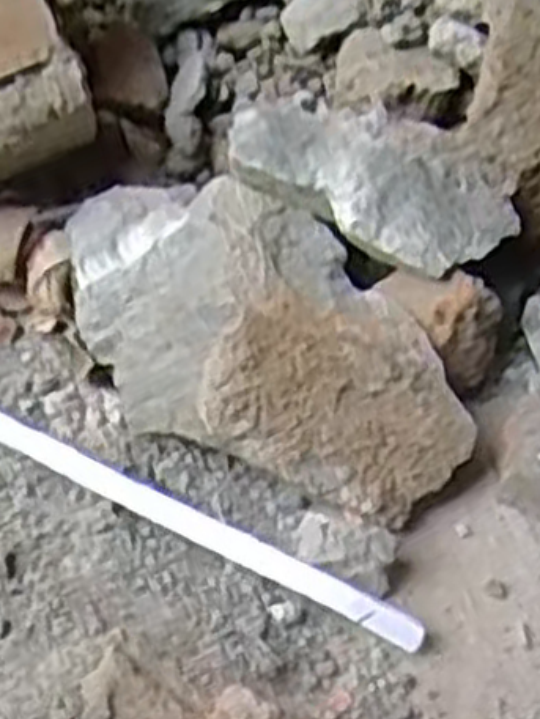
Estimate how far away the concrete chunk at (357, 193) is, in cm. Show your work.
Opposite edges: (254, 105), (498, 246)
True size: about 13.2 cm
Size in pixels = sqrt((498 - 254)^2 + (246 - 105)^2) = 282 px
Focal length: about 1190 px
Distance = focal length * true size / size in pixels = 1190 * 13.2 / 282 = 55.7 cm
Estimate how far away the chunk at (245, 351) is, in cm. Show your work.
Opposite edges: (71, 264), (471, 415)
True size: about 20.0 cm
Size in pixels = sqrt((471 - 71)^2 + (415 - 264)^2) = 428 px
Distance = focal length * true size / size in pixels = 1190 * 20.0 / 428 = 55.6 cm
